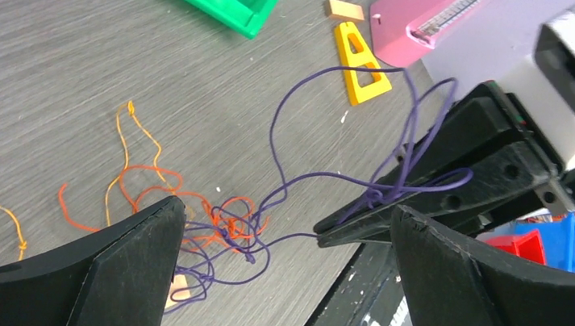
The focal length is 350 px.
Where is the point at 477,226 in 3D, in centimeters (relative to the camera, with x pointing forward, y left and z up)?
(20.3, -11.3, -3.8)

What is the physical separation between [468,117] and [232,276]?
0.284m

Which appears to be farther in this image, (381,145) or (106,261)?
(381,145)

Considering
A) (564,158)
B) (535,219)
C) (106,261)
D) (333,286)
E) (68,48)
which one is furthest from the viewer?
(535,219)

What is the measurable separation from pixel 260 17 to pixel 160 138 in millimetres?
177

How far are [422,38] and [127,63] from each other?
0.461m

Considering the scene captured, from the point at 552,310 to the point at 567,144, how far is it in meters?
0.149

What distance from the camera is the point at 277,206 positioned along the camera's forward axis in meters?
0.422

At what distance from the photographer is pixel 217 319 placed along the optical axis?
35.2cm

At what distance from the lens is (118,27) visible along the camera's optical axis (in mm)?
352

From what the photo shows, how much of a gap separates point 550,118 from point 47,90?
0.369 m

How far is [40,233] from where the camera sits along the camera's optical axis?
11.12 inches

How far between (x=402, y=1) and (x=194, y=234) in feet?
1.618

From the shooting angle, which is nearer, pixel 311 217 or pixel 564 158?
pixel 564 158

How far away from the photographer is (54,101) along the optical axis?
0.307m

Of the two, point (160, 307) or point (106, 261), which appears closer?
point (106, 261)

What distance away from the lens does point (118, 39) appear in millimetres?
350

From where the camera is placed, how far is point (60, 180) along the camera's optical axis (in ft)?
0.976

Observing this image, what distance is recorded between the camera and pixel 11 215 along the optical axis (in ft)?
0.899

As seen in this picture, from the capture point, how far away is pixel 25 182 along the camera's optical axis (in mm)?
284

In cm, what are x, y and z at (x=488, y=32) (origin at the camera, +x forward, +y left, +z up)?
(64.5, -37.8, 24.5)

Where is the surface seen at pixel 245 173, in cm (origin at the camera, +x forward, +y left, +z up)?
(40.6, 4.8, -1.2)

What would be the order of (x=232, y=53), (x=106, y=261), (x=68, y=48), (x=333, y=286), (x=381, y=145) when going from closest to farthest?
(x=106, y=261)
(x=68, y=48)
(x=232, y=53)
(x=333, y=286)
(x=381, y=145)
